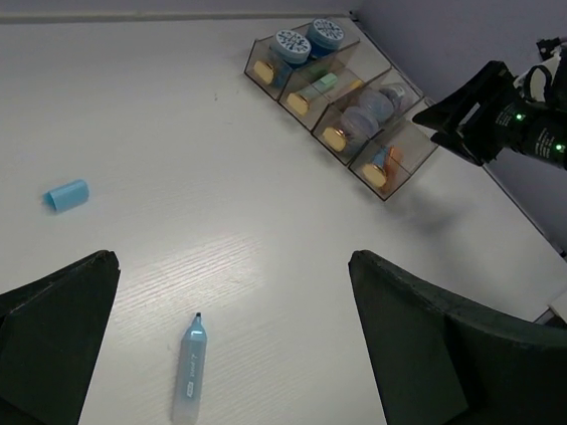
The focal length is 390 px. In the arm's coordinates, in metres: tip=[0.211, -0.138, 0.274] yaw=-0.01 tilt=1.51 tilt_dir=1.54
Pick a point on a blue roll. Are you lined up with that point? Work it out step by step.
Blue roll: at (71, 194)
Going straight down, the gripper lands at: (153, 392)
Error right in the picture ≈ -0.113 m
Error up in the picture ≈ 0.186 m
Picture right, in the arm's axes = (cos(yaw), sin(yaw)) = (cos(-0.01), sin(-0.01)) = (1.000, -0.010)
Picture up, in the arm's axes = (-sin(yaw), cos(yaw)) = (0.010, 1.000)
Move = error right × picture right + error up × picture up = -0.113 × (1.000, -0.010) + 0.186 × (0.010, 1.000) = (-0.111, 0.187) m
Goal = tip + move = (0.211, -0.138) + (-0.111, 0.187) = (0.100, 0.049) m
Distance to move = √((-0.111)² + 0.187²) = 0.217 m
Lined up (within 0.02 m)? 0.217 ≥ 0.02, so no
